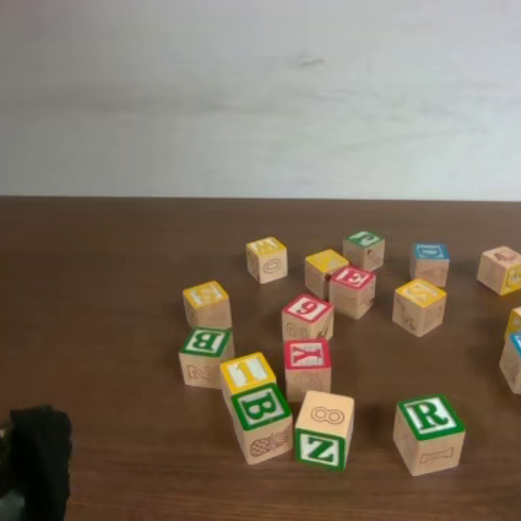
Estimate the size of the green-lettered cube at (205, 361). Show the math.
True size ≈ 4.1 cm
Edges: (203, 387), (209, 329)
Size in pixels = sqrt((209 - 203)^2 + (387 - 329)^2) = 58 px
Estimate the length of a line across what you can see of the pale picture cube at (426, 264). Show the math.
True size ≈ 3.5 cm
Edges: (410, 264), (449, 264)
Size in pixels = 449 - 410 = 39 px
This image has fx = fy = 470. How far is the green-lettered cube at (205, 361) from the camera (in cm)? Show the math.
Distance = focal length * true size / size in pixels = 470 * 4.1 / 58 = 33.2 cm
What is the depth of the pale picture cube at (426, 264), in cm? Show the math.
Distance = focal length * true size / size in pixels = 470 * 3.5 / 39 = 42.2 cm
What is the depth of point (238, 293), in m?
0.442
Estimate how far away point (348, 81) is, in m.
0.545
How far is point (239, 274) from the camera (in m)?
0.471
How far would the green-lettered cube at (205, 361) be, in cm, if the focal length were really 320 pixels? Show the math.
Distance = focal length * true size / size in pixels = 320 * 4.1 / 58 = 22.6 cm
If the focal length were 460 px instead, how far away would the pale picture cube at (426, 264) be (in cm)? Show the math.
Distance = focal length * true size / size in pixels = 460 * 3.5 / 39 = 41.3 cm
